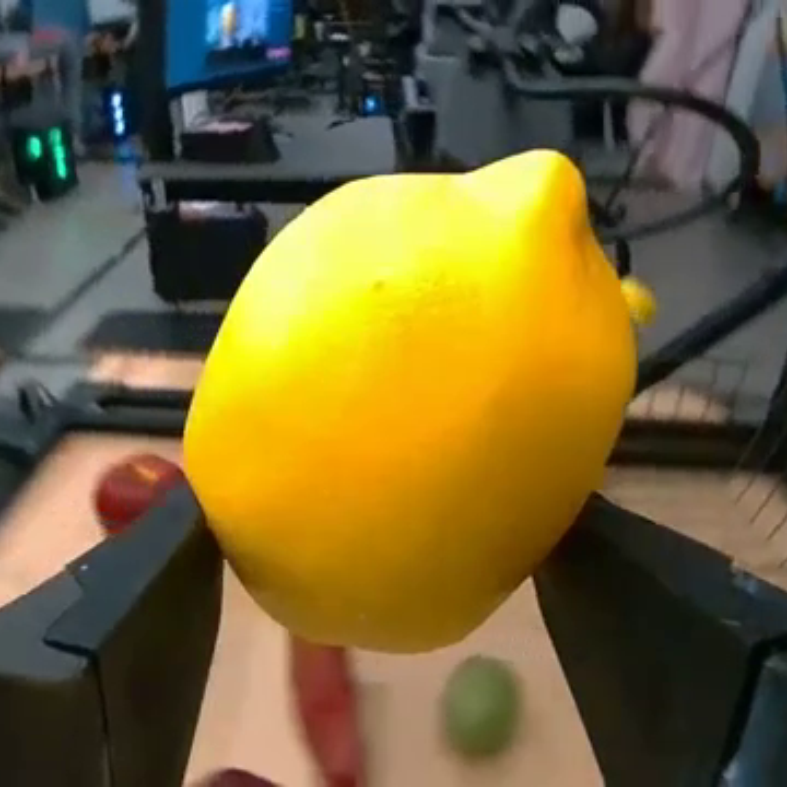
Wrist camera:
### Tell me: left or right, which way does the small green fruit at column 484, row 687 have to move in this photo to be in line with the gripper?
left

### Suppose the small green fruit at column 484, row 687 doesn't move. Would the glossy yellow plastic lemon have to travel farther from the camera or closer to the camera to reach it?
farther

### Hey, if I want the gripper to line up with the glossy yellow plastic lemon, should it head down or up in the picture?
up

### To bring the small green fruit at column 484, row 687 over to the glossy yellow plastic lemon, does the robot need to move it down or up in the image?
up

